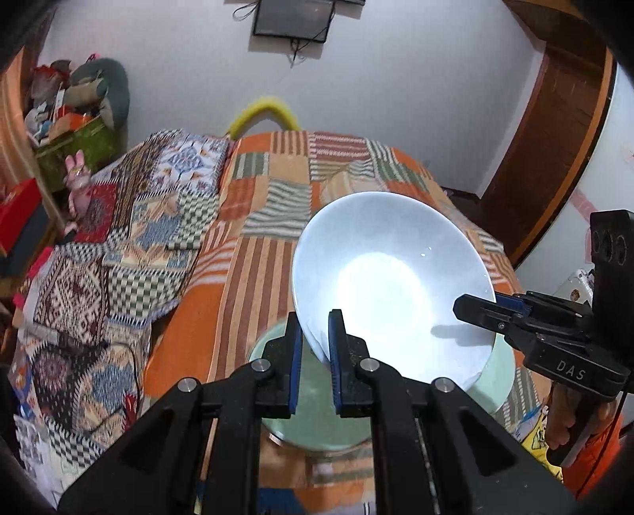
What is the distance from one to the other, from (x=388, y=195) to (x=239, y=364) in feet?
0.787

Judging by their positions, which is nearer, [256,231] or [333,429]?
[333,429]

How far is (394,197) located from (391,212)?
12 mm

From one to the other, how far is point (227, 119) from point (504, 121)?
2325 millimetres

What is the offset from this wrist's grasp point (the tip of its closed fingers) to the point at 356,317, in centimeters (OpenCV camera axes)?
(2.7, 0.7, 3.2)

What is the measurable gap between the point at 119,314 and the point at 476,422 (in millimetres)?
577

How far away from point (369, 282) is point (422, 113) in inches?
69.86

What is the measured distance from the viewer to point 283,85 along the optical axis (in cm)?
114.9

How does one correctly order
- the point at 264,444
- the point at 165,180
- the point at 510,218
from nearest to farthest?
the point at 264,444 < the point at 165,180 < the point at 510,218

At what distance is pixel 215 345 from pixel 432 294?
0.826 feet

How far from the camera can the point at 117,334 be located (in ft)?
1.175

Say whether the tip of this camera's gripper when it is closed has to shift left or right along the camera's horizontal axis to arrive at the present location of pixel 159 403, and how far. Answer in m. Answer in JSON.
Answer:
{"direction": "left", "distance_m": 0.048}

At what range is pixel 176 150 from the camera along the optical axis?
1.870ft

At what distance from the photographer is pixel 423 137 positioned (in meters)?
1.575

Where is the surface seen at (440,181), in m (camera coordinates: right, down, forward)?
(1.124, -0.685, 1.947)

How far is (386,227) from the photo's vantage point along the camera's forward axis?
7.09 inches

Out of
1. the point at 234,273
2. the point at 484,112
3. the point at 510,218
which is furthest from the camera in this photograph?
the point at 510,218

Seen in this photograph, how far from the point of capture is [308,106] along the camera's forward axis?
1.285 metres

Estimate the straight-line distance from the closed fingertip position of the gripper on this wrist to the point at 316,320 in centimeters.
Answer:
0.1

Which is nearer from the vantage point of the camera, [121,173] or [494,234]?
[121,173]

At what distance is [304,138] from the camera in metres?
0.737

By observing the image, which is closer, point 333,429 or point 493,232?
point 333,429

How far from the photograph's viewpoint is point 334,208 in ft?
0.499

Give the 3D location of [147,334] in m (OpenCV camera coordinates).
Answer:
(-0.255, 0.118, 0.285)

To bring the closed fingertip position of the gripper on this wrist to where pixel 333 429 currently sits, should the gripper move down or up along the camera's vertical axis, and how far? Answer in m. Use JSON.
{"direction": "down", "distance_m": 0.114}

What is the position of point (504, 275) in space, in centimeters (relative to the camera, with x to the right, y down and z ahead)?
(41.2, 4.2, 42.1)

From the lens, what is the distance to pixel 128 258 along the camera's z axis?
0.417m
